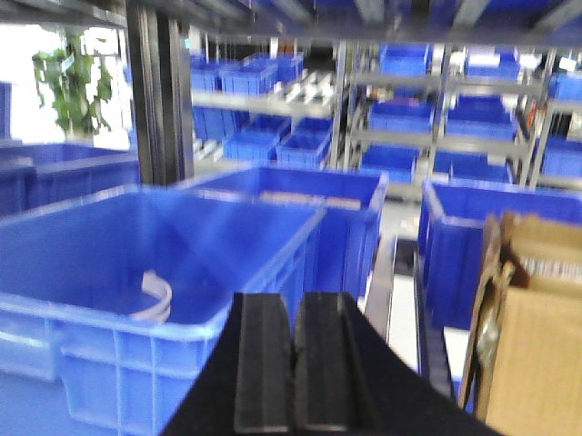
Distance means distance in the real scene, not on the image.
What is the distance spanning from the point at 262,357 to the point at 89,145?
4.120ft

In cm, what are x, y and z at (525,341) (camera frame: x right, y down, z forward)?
(16.9, 10.1, 34.0)

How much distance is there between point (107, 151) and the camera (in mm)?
1170

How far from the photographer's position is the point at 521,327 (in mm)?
340

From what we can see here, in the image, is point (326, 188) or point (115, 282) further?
point (326, 188)

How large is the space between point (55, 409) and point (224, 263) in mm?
386

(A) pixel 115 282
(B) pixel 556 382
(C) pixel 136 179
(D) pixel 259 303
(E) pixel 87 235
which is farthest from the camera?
(C) pixel 136 179

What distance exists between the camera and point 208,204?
68.7 cm

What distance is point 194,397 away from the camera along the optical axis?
0.257 ft

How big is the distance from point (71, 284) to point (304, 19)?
26.72 inches

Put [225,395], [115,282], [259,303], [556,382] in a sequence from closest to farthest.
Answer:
[225,395] → [259,303] → [556,382] → [115,282]

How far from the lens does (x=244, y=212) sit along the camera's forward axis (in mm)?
673

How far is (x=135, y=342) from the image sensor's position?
28.6cm

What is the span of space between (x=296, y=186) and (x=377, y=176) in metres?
0.191

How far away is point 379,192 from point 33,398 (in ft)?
2.087

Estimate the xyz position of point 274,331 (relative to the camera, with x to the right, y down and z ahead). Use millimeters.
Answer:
(-5, 28, 100)

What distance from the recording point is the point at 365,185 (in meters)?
1.036

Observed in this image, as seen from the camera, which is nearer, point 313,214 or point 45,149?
point 313,214

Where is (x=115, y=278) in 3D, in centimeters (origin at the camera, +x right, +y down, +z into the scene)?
(-26.6, 10.7, 66.3)

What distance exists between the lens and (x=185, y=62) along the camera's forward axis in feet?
3.213

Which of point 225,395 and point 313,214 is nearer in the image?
point 225,395

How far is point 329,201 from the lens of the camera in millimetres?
1044

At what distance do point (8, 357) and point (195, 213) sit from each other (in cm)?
40.7
